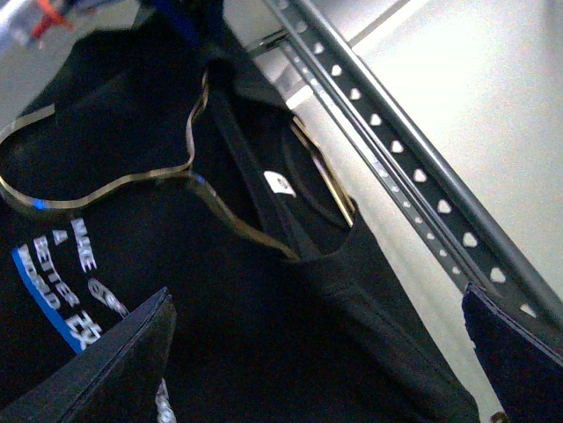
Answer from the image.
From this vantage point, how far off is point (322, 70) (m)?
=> 0.503 metres
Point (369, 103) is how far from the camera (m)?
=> 0.471 metres
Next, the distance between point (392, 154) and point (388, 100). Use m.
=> 0.074 metres
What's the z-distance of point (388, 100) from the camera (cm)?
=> 44.4 centimetres
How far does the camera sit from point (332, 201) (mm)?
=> 239 millimetres
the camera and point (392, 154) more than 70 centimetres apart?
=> No
